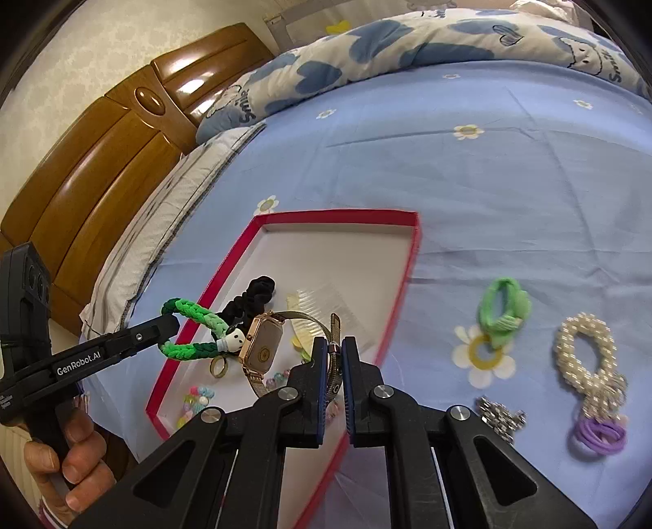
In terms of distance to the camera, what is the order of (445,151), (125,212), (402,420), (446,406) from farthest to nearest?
(125,212)
(445,151)
(446,406)
(402,420)

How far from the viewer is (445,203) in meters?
0.22

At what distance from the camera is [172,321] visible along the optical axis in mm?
170

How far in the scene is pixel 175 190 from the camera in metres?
0.51

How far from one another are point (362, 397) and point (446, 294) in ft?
0.42

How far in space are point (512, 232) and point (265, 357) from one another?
0.721 ft

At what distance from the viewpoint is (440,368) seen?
0.15 metres

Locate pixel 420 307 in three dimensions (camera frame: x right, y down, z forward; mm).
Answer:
(68, 21, 183)

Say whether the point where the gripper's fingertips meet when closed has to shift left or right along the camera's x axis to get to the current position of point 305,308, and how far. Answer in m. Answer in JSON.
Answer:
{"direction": "left", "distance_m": 0.023}

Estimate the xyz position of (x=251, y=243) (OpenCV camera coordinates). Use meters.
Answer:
(-0.103, -0.047, 0.310)

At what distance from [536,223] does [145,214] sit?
82.4cm

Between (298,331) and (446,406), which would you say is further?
(298,331)

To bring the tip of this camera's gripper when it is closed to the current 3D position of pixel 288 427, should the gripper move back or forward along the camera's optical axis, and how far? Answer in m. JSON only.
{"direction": "back", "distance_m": 0.062}

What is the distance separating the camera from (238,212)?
394 mm

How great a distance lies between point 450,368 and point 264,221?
271mm

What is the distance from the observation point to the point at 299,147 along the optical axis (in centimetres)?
43.5

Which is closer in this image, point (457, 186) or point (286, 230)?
point (457, 186)

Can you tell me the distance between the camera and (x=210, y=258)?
1.152 feet

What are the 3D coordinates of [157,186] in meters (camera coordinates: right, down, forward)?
(-0.624, -0.334, 0.700)

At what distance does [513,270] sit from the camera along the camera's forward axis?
0.528 feet

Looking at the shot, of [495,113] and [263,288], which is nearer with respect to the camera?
[263,288]

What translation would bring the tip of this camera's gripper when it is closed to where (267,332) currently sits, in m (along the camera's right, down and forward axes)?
(-0.039, -0.005, 0.017)

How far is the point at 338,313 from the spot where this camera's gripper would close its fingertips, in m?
0.08

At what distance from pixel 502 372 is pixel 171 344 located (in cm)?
23.6

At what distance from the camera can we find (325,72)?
1.804ft

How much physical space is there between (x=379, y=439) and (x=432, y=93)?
1.814 ft

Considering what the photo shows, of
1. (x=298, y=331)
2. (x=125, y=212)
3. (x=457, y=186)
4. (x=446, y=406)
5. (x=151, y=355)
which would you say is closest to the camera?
(x=446, y=406)
